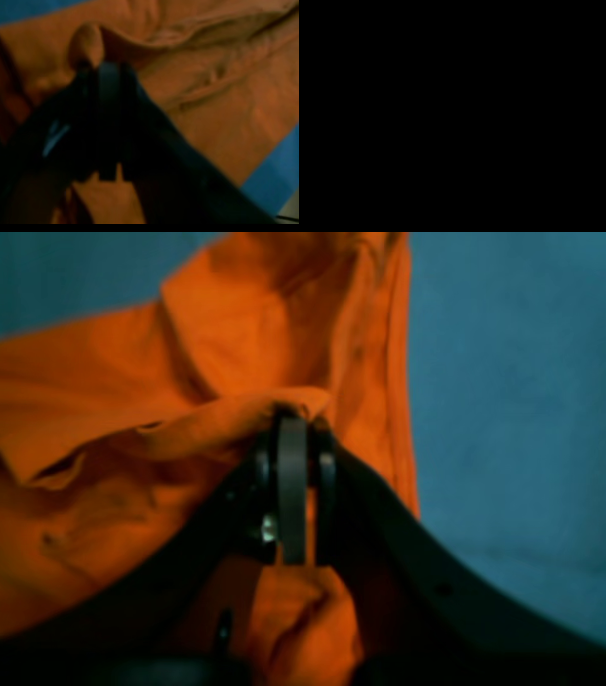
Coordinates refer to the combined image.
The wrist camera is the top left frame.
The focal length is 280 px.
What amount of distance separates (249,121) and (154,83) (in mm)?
110

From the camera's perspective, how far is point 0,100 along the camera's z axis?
11.1 centimetres

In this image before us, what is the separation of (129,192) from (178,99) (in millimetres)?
66

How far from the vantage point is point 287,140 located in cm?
29.4

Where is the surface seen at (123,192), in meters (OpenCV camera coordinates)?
(-0.016, 0.047, 0.162)

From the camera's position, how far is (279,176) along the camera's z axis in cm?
28.4

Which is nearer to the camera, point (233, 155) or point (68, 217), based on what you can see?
point (68, 217)

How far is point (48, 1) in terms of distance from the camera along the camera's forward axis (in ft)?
0.44

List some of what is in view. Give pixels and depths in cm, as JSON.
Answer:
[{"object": "t-shirt", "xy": [232, 67], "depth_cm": 22.4}]

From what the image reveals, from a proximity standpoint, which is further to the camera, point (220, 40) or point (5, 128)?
point (220, 40)

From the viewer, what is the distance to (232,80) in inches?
8.91

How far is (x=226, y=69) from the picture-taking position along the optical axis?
0.22 metres

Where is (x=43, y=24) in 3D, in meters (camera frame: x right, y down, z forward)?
(-0.050, -0.041, 0.124)

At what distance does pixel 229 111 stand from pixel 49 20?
154mm

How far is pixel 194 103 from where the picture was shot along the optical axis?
199 mm

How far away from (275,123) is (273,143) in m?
0.02

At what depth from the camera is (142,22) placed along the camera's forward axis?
0.554 ft
